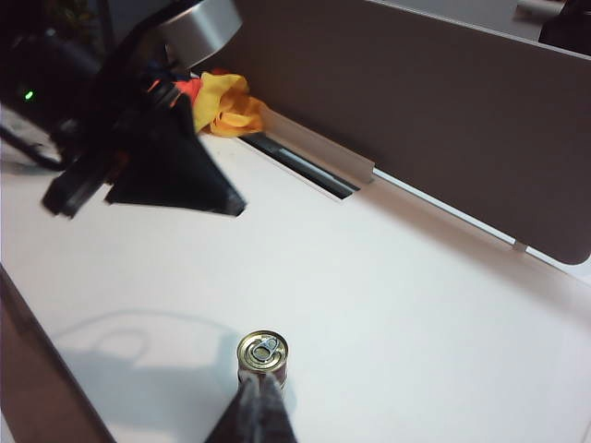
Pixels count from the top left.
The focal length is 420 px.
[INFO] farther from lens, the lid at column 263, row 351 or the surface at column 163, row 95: The lid at column 263, row 351
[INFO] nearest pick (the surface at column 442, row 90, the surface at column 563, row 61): The surface at column 563, row 61
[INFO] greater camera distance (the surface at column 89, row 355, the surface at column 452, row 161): The surface at column 452, row 161
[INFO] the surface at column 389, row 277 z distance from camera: 0.708 m
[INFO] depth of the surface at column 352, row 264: 0.726 m
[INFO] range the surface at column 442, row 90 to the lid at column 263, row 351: 0.570 m
